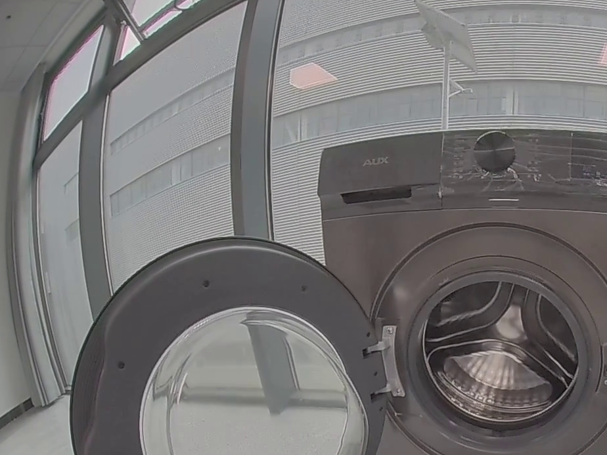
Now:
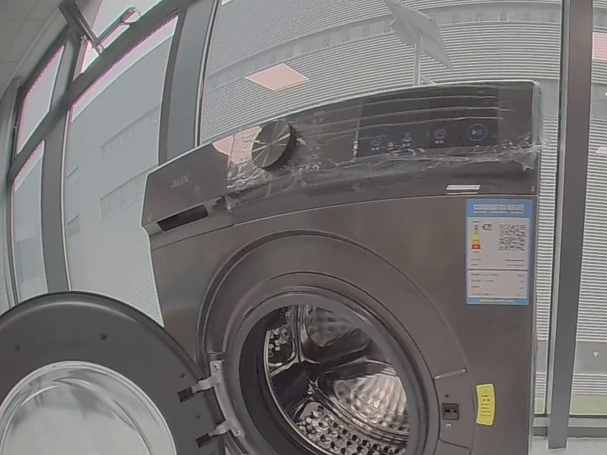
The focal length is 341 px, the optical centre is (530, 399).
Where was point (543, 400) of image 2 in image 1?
hidden
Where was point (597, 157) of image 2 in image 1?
out of view
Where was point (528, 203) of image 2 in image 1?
out of view
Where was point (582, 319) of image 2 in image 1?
out of view
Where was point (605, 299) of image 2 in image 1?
out of view
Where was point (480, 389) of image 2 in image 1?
out of view
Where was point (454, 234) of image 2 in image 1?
out of view
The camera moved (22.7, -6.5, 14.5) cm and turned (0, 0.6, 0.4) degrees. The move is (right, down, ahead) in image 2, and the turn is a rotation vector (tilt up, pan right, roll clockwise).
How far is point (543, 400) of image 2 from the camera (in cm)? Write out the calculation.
In image 1: hidden, so can't triangulate
Depth by eye ~ 123.5 cm
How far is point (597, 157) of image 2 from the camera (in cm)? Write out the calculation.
In image 1: out of view, so can't triangulate
Depth by eye ~ 92.6 cm
